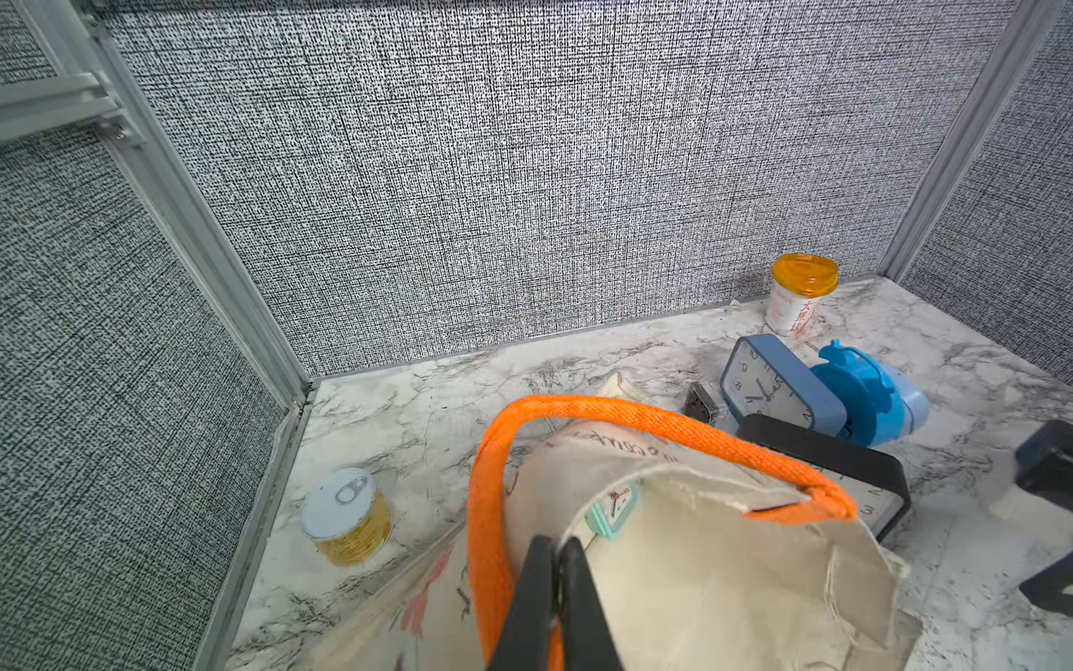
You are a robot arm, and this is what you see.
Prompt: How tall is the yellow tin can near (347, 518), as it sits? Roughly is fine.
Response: 60 mm.

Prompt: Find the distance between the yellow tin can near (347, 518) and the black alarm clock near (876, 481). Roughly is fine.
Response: 505 mm.

